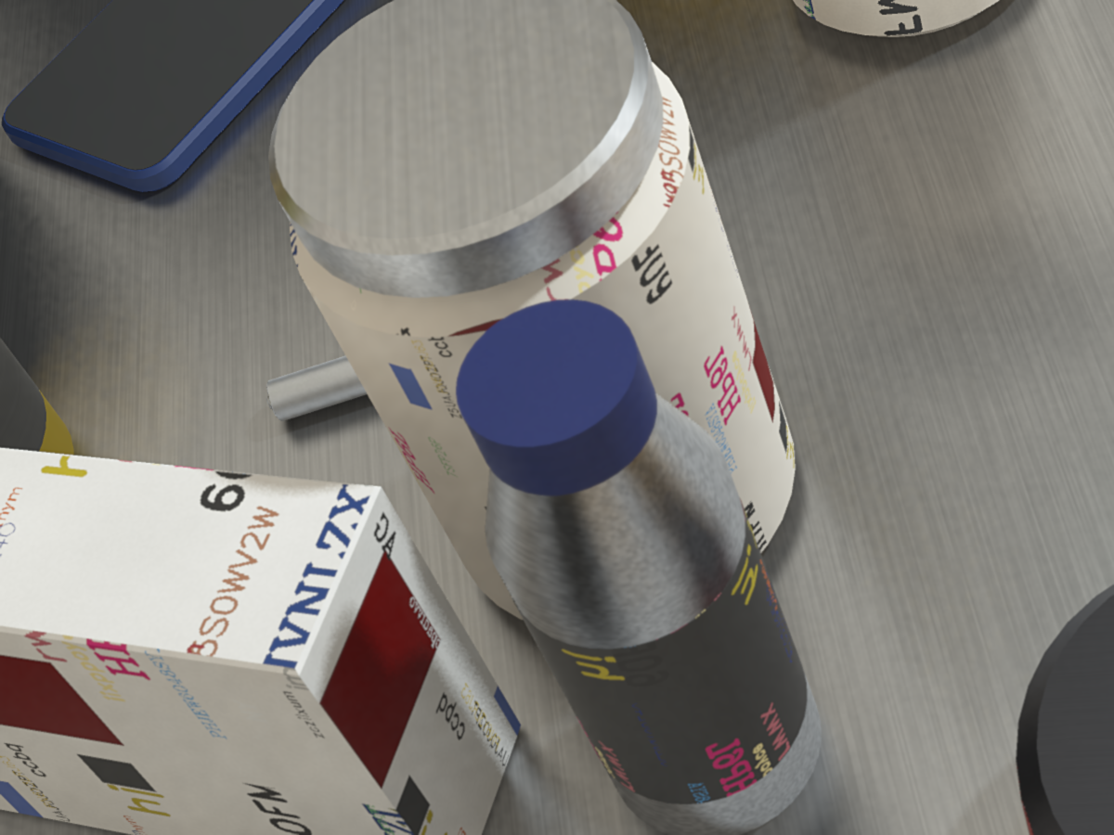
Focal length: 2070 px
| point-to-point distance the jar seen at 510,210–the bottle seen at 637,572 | 6.4 centimeters |
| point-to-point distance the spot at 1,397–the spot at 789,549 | 19.0 centimeters |
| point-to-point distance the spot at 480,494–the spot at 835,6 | 18.9 centimeters |
